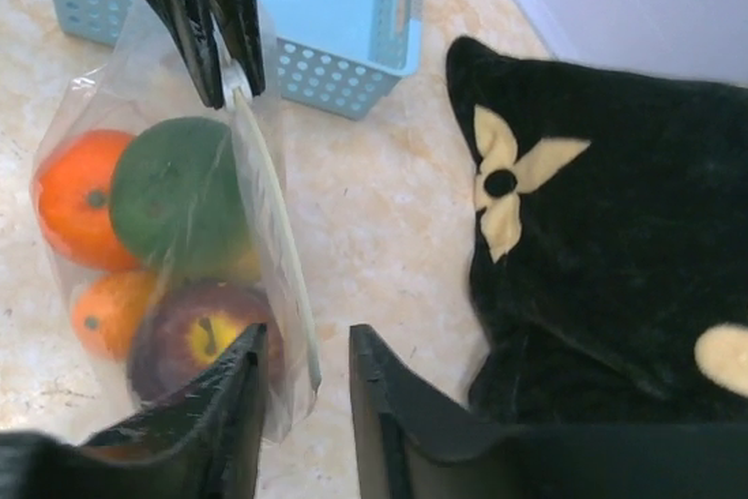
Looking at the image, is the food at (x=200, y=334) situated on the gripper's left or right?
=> From what I can see, left.
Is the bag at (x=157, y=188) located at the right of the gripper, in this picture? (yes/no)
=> No.
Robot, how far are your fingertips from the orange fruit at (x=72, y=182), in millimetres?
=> Around 189 mm, I'd say.
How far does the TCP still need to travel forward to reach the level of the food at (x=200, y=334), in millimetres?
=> 49 mm from the fingertips.
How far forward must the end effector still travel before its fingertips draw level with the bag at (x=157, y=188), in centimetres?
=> Estimated 9.8 cm.
